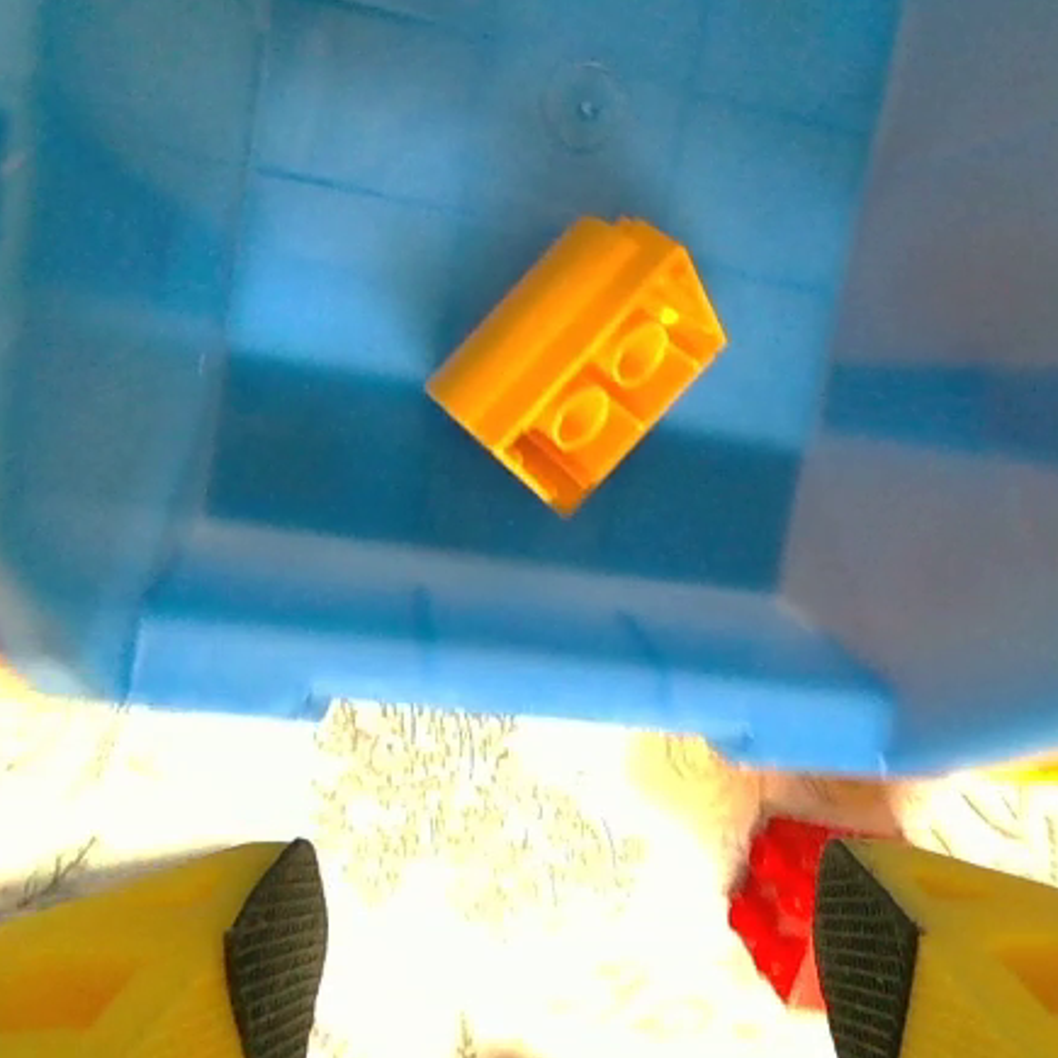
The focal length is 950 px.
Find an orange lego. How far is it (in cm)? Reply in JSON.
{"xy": [604, 331], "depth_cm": 16.2}
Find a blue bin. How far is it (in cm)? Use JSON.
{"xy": [976, 507], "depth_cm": 15.1}
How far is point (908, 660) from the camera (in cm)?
16.1
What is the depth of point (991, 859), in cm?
24.6
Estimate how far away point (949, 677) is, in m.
0.150
